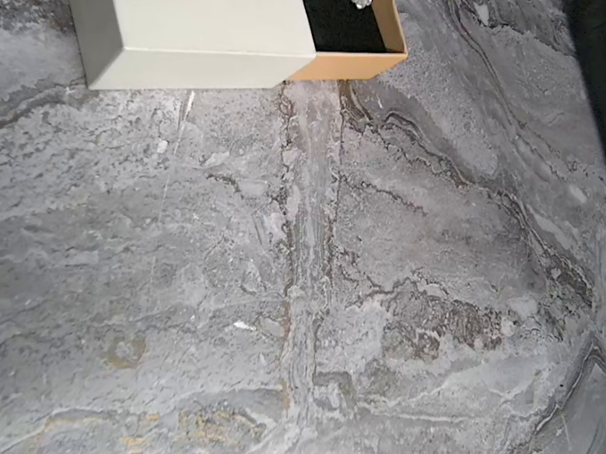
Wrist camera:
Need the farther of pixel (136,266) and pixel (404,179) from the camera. Pixel (404,179).
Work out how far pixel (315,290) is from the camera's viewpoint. 0.257 m.
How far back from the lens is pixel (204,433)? 0.206 m.
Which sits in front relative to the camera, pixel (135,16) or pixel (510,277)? Pixel (135,16).
